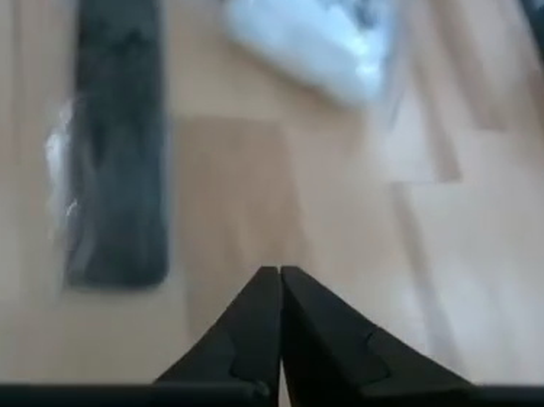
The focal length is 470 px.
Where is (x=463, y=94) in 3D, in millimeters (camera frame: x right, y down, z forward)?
(97, -55, 243)

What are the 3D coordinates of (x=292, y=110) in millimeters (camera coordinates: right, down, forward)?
(8, -37, 188)

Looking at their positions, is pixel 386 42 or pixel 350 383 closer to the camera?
pixel 350 383

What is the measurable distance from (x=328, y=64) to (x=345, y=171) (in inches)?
1.66

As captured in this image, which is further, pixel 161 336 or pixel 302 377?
pixel 161 336

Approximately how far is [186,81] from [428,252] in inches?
4.62

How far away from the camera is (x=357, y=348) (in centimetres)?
6.8

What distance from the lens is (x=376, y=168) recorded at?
0.20 meters

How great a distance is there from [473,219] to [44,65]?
18.4cm

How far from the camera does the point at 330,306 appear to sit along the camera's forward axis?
0.272 ft

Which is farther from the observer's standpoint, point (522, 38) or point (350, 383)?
point (522, 38)

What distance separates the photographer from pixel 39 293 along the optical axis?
0.408ft

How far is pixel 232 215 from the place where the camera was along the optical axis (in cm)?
16.0

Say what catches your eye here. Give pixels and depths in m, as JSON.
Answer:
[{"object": "wrapped black comb", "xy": [119, 110], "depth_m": 0.153}]

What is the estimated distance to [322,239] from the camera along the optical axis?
174 mm

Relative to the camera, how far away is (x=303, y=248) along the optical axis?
16.8cm

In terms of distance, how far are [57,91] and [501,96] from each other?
0.731 ft

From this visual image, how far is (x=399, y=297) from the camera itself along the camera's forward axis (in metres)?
0.18
